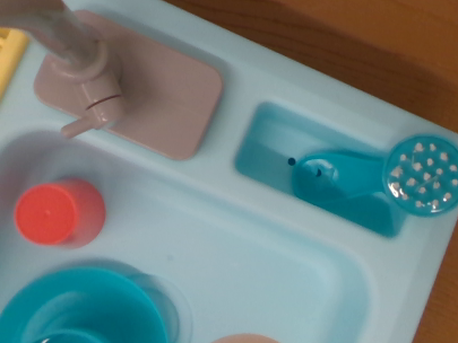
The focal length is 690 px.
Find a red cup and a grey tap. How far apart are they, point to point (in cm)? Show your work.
Red cup: pixel (59, 212), depth ~ 34.8 cm
Grey tap: pixel (84, 75), depth ~ 29.0 cm
Difference across the image ~ 6.9 cm
Depth difference = 34.8 - 29.0 = 5.8 cm
Distance = sqrt(difference across the image**2 + depth difference**2) = sqrt(6.9**2 + 5.8**2) = 9.0 cm
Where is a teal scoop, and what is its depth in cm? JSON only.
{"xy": [378, 176], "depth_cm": 35.7}
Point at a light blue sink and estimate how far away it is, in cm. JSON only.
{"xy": [253, 248], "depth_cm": 40.7}
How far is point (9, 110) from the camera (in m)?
0.34
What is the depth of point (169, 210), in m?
0.41
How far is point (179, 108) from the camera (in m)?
0.33
